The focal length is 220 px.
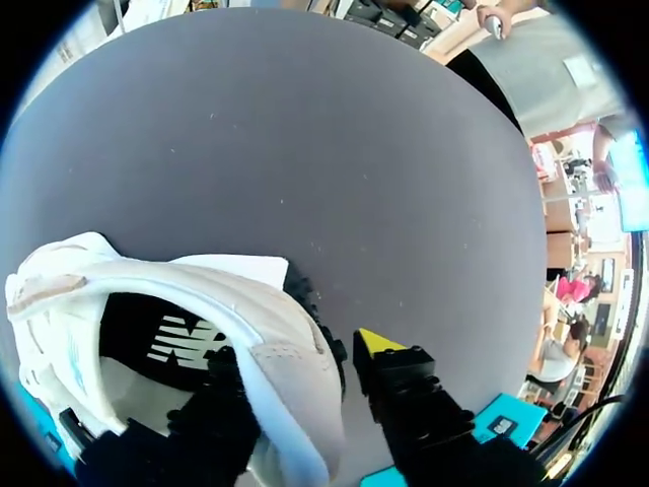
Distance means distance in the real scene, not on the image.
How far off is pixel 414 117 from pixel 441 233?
132 mm

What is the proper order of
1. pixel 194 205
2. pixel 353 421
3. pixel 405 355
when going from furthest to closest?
1. pixel 353 421
2. pixel 194 205
3. pixel 405 355

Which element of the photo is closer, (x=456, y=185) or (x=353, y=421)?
(x=353, y=421)

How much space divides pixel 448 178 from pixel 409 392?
21.8cm

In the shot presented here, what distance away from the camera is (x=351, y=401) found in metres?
0.156

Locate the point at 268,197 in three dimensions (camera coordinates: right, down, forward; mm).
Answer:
(-38, -36, 143)

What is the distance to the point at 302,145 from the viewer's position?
0.496ft

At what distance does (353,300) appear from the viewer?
15.9 centimetres

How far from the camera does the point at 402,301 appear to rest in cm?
17.3

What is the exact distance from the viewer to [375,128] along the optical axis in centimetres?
17.2

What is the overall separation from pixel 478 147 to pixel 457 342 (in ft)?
0.887

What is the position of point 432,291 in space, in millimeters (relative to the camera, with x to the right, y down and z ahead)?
(106, 41, 184)

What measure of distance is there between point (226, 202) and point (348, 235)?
91 millimetres

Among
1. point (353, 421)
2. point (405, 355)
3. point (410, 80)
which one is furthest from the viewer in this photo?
point (410, 80)

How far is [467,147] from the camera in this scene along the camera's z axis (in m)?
0.218

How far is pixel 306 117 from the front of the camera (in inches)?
6.02

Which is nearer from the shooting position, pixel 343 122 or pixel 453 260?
pixel 343 122

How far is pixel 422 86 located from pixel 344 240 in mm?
242

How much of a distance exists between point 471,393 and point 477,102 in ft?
1.648

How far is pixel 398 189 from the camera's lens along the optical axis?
17.5 cm

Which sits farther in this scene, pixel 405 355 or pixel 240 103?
pixel 240 103

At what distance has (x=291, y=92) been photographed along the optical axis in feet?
0.490

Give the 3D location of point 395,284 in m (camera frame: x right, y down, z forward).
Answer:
(0.062, 0.030, 0.171)
